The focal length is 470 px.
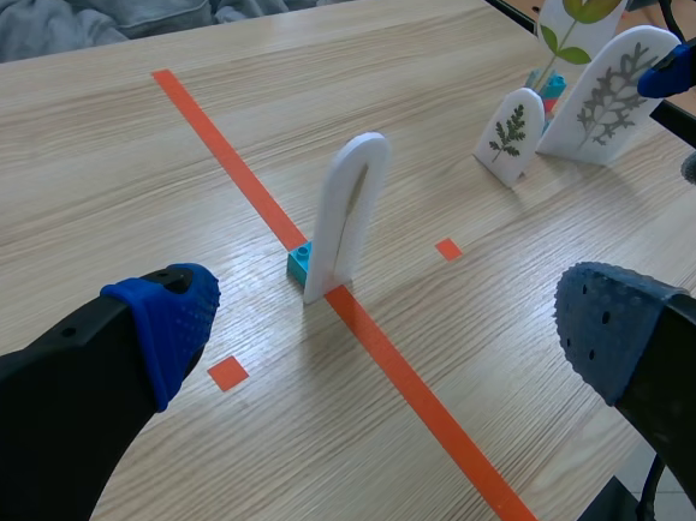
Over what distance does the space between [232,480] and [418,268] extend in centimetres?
21.8

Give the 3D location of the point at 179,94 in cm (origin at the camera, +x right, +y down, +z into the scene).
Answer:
(-17.0, -16.8, 47.6)

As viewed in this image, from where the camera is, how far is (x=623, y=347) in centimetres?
9.1

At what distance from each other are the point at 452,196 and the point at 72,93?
0.378 meters

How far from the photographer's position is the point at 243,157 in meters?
0.441

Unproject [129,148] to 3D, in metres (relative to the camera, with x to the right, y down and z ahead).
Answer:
(-0.195, -0.100, 0.420)

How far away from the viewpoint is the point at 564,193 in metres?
0.500

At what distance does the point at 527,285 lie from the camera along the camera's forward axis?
0.415 m

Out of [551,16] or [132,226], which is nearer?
[132,226]

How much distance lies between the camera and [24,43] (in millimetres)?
546

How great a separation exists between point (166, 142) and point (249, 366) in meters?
0.236

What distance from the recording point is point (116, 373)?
3.29 inches

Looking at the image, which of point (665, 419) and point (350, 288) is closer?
point (665, 419)

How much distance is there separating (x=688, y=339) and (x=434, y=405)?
269 mm

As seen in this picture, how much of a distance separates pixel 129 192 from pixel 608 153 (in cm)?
50.1

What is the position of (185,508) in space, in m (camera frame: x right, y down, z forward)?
(-0.093, 0.142, 0.265)

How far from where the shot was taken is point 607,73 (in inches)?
17.36

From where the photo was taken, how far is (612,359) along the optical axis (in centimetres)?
9.4

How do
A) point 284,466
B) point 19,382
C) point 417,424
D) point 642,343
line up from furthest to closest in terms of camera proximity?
point 417,424 → point 284,466 → point 642,343 → point 19,382

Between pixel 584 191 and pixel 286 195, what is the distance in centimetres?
32.4

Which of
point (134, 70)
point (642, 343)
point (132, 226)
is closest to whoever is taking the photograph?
point (642, 343)

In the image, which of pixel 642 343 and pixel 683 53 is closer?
pixel 642 343

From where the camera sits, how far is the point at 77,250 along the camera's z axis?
1.152 ft
